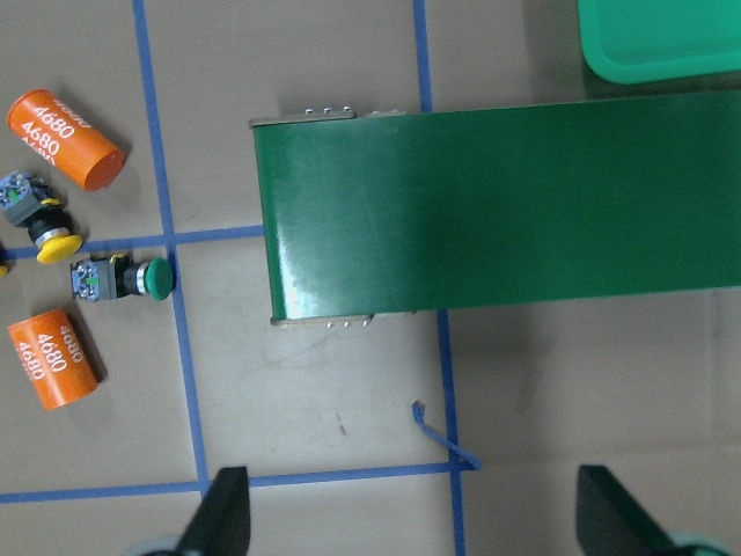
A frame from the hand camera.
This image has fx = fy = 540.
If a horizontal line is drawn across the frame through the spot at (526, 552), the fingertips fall above it.
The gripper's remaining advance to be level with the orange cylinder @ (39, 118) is 28.5 cm.
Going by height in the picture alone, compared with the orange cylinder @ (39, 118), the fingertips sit lower.
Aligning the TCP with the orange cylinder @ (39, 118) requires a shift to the left.
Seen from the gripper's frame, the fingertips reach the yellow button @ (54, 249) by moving 28.2 cm left, 5.2 cm up and 29.9 cm forward.
